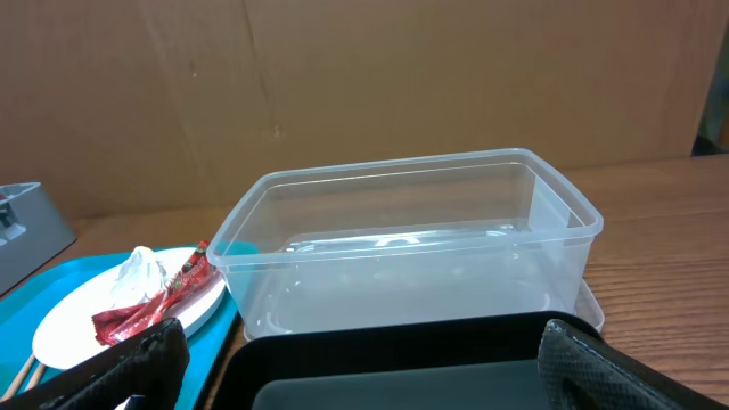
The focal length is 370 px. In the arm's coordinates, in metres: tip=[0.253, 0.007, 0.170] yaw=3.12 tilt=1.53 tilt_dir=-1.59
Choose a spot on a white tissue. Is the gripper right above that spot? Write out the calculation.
White tissue: at (142, 278)
Spot straight below the gripper: below the picture
Gap right in the picture ≈ -0.243 m
Gap up in the picture ≈ 0.231 m
Picture right, in the arm's axes = (cos(yaw), sin(yaw)) = (cos(3.12), sin(3.12)) = (-1.000, 0.022)
Picture up, in the arm's axes = (-sin(yaw), cos(yaw)) = (-0.022, -1.000)
Move = gap right × picture right + gap up × picture up = -0.243 × (-1.000, 0.022) + 0.231 × (-0.022, -1.000) = (0.238, -0.236) m
Goal = tip + move = (0.253, 0.007) + (0.238, -0.236) = (0.491, -0.229) m
Distance to move = √(0.238² + (-0.236)²) = 0.335 m
Lined up (within 0.02 m)? 0.335 ≥ 0.02, so no
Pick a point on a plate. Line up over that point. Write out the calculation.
Plate: at (66, 345)
Spot straight below the gripper: below the picture
Gap right in the picture ≈ -0.312 m
Gap up in the picture ≈ 0.186 m
Picture right, in the arm's axes = (cos(yaw), sin(yaw)) = (cos(3.12), sin(3.12)) = (-1.000, 0.022)
Picture up, in the arm's axes = (-sin(yaw), cos(yaw)) = (-0.022, -1.000)
Move = gap right × picture right + gap up × picture up = -0.312 × (-1.000, 0.022) + 0.186 × (-0.022, -1.000) = (0.308, -0.193) m
Goal = tip + move = (0.253, 0.007) + (0.308, -0.193) = (0.561, -0.186) m
Distance to move = √(0.308² + (-0.193)²) = 0.363 m
Lined up to begin with (within 0.02 m)? 0.363 ≥ 0.02, so no
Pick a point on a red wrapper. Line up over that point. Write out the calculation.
Red wrapper: at (122, 322)
Spot straight below the gripper: below the picture
Gap right in the picture ≈ -0.253 m
Gap up in the picture ≈ 0.195 m
Picture right, in the arm's axes = (cos(yaw), sin(yaw)) = (cos(3.12), sin(3.12)) = (-1.000, 0.022)
Picture up, in the arm's axes = (-sin(yaw), cos(yaw)) = (-0.022, -1.000)
Move = gap right × picture right + gap up × picture up = -0.253 × (-1.000, 0.022) + 0.195 × (-0.022, -1.000) = (0.249, -0.201) m
Goal = tip + move = (0.253, 0.007) + (0.249, -0.201) = (0.502, -0.194) m
Distance to move = √(0.249² + (-0.201)²) = 0.320 m
Lined up to begin with (within 0.02 m)? 0.320 ≥ 0.02, so no
